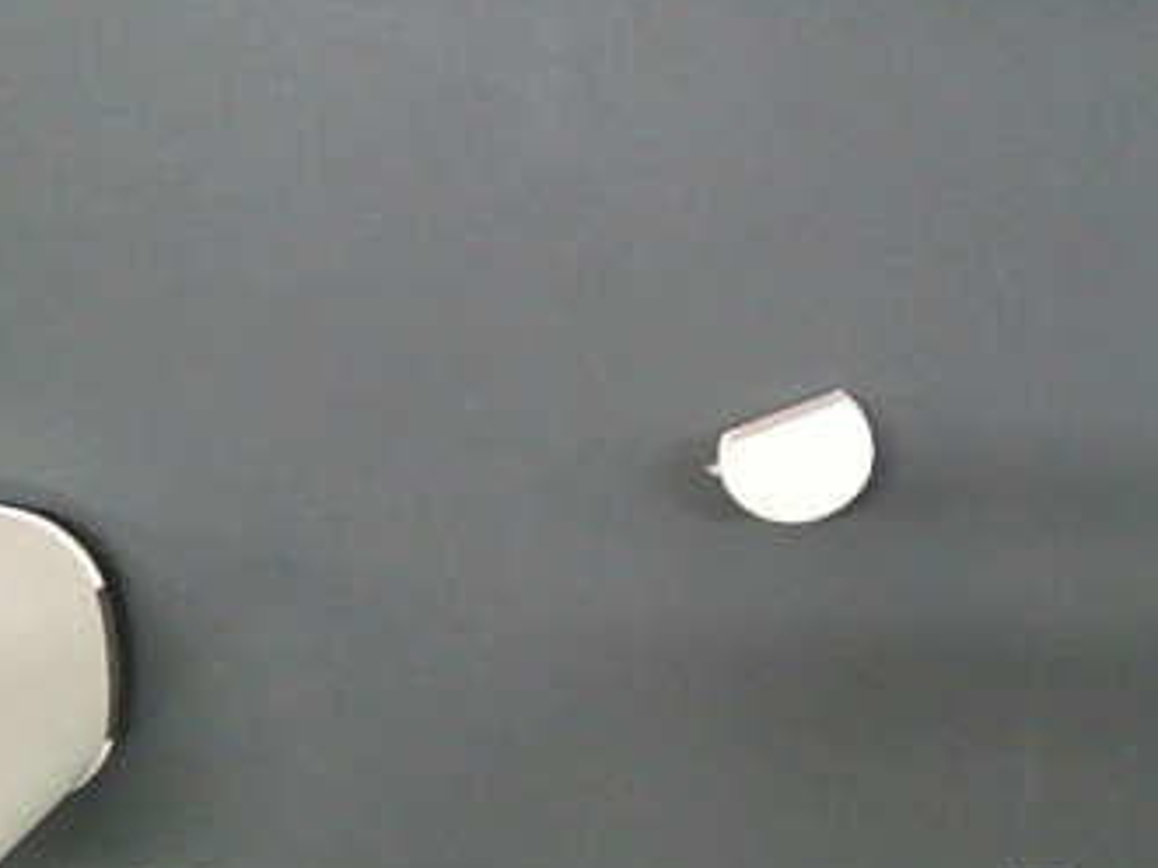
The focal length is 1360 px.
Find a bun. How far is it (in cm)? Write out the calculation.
Position in the image: (795, 456)
Edge pixels: (727, 494), (874, 436)
Size in the image = √((874 - 727)² + (494 - 436)²) = 158 px
Real size ≈ 6.4 cm
Depth = focal length × real size / size in the image = 1360 × 6.4 / 158 = 55.1 cm
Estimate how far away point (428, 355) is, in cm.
57.0
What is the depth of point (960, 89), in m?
0.543
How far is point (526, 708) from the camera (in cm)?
60.5
